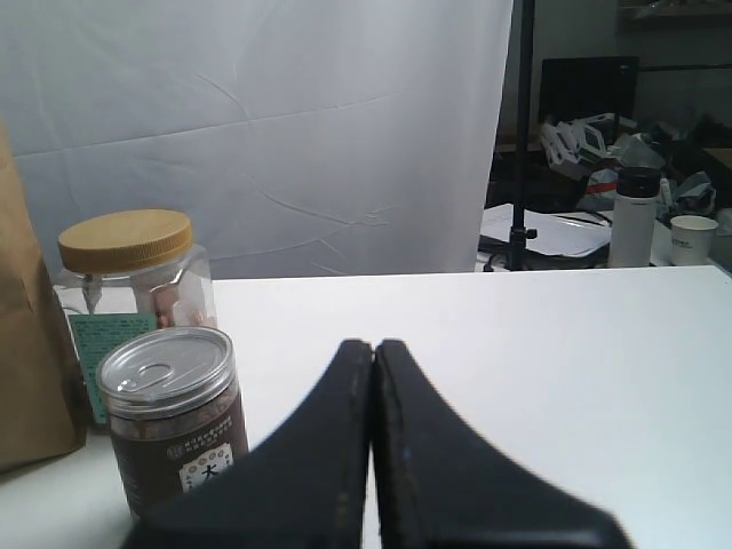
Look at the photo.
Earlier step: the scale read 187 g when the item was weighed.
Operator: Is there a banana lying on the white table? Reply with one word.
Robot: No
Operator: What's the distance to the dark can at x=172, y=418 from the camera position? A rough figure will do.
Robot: Around 31 cm.
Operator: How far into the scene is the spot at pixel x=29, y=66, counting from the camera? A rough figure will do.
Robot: It's roughly 98 cm from the lens.
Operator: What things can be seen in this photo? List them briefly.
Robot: Clear jar, dark can, brown paper-like object, white bottle, paper cup, black pole, gripper
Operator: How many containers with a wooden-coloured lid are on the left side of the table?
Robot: There is one container with a wooden-coloured lid.
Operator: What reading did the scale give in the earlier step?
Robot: 187 g
